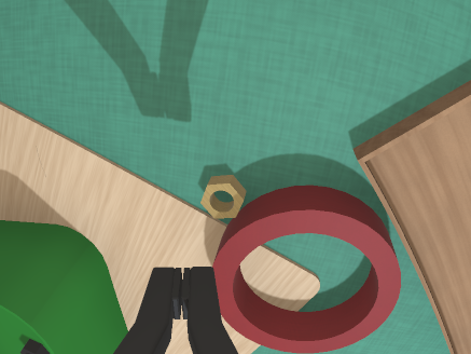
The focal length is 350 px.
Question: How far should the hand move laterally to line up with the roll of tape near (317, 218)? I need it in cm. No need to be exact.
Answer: Maybe 6 cm to the right.

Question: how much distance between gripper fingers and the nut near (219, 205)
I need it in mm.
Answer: The nut near (219, 205) is 65 mm away.

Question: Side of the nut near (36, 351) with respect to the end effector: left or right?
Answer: Hmm, left.

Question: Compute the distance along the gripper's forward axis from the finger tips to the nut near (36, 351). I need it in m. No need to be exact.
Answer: Looks like 0.11 m.

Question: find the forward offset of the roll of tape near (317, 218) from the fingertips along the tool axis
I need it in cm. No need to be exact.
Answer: Around 3 cm to go.

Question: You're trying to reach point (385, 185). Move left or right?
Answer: Right.

